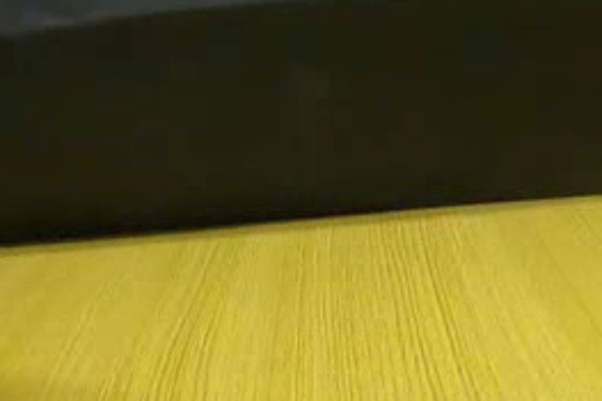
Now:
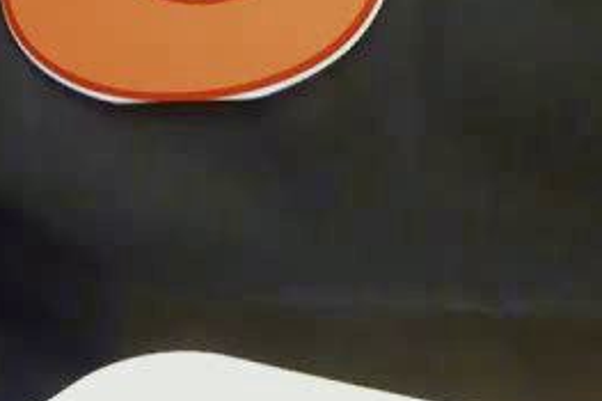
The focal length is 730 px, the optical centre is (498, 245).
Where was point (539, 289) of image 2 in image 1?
[121, 12]
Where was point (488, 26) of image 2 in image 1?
out of view
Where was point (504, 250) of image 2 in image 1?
out of view
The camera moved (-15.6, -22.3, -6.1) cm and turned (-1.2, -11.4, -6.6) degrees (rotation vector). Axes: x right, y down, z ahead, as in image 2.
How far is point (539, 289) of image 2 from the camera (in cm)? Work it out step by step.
Match in image 1: (121, 12)
Lens distortion: too large to triangulate
Depth ~ 47.8 cm
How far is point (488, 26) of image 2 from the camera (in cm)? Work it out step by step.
Match in image 1: out of view, so can't triangulate
Depth ~ 40.2 cm
